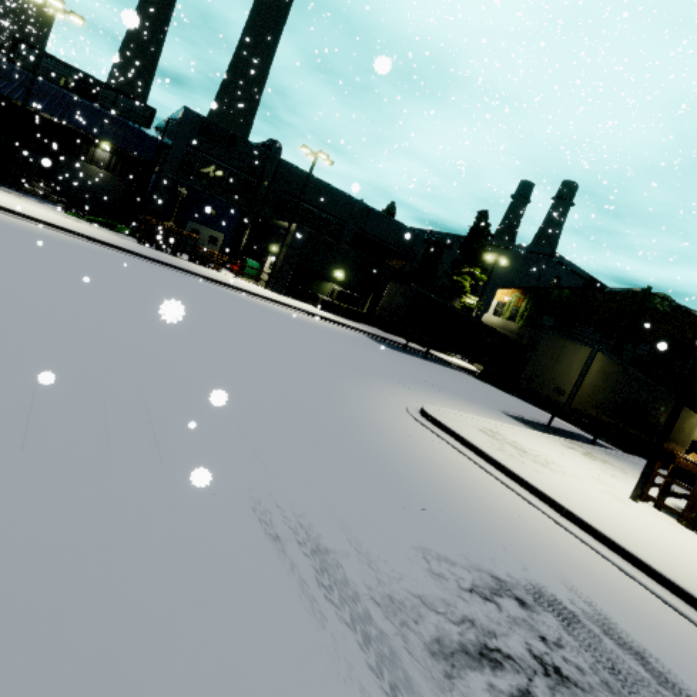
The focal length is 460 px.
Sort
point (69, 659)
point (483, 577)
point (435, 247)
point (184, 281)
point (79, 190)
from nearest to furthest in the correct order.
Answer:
point (69, 659) < point (483, 577) < point (184, 281) < point (79, 190) < point (435, 247)

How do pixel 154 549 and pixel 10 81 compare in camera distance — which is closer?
pixel 154 549

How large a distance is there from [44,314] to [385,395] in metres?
9.17

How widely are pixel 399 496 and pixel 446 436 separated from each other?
496 cm

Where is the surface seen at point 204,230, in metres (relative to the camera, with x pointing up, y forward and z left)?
(9.50, 35.89, 11.48)

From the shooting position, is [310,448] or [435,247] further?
[435,247]

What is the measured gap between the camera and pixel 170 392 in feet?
25.1

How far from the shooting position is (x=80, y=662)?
294cm

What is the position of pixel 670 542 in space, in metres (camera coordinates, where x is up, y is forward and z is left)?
(-4.10, 9.95, -6.85)

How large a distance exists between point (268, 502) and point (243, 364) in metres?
6.04

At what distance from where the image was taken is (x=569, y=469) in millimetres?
13115

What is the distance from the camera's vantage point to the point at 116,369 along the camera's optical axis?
767 centimetres

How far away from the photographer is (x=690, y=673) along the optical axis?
18.7 feet

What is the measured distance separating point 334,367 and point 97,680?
12748mm

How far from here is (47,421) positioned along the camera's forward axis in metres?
5.37

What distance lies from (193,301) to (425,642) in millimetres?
14909

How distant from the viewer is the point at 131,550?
3.97 m

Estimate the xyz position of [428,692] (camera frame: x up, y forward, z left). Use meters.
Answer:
(-2.73, 3.81, -0.64)

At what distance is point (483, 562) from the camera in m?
6.30

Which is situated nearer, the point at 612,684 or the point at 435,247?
the point at 612,684

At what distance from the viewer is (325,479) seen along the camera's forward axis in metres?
6.81

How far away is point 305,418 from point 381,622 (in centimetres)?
507

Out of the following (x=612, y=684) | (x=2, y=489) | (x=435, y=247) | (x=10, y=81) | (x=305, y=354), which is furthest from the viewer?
(x=435, y=247)
